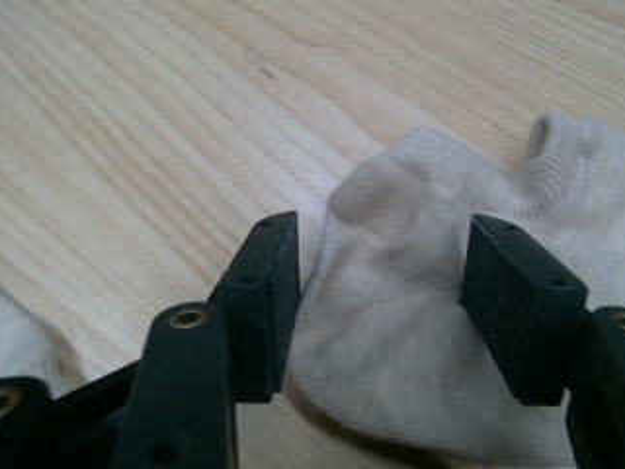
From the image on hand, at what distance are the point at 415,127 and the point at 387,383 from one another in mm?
77

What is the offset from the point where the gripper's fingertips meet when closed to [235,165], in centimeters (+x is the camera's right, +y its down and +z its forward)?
(-4.1, -2.7, 1.7)

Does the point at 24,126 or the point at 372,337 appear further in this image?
the point at 24,126

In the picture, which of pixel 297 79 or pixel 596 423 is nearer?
pixel 596 423

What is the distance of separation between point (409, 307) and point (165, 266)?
64 mm

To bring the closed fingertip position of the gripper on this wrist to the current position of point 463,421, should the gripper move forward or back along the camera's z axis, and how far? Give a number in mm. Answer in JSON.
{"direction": "back", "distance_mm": 18}

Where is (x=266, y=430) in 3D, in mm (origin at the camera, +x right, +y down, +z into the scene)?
(-10, 43, 95)

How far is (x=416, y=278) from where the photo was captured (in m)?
0.109

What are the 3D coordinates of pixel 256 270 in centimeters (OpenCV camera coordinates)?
(-0.9, 0.6, 7.3)

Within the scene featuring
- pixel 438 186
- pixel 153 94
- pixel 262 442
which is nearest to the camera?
pixel 262 442

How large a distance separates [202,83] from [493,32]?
0.351 feet

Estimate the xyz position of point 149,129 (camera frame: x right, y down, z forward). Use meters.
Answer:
(-0.050, -0.032, 0.136)

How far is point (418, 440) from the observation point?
91 millimetres

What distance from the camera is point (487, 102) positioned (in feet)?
0.447

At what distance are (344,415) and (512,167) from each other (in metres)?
0.086

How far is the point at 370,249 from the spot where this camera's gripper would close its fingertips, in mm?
5

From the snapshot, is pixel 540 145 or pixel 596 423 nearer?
pixel 596 423

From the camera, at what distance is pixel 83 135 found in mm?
136

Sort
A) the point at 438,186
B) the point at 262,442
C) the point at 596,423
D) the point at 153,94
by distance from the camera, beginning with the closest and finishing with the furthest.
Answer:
the point at 596,423, the point at 262,442, the point at 438,186, the point at 153,94

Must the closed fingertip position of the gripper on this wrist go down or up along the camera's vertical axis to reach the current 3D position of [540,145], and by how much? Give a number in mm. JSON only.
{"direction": "up", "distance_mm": 33}

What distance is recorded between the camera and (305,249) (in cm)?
11.4

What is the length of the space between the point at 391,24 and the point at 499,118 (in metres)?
0.056

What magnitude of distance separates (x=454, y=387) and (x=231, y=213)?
0.240ft

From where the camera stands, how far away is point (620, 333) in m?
0.058

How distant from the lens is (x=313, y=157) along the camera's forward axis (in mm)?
128

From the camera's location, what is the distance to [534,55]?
0.146 meters

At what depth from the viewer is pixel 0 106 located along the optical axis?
14.2 centimetres
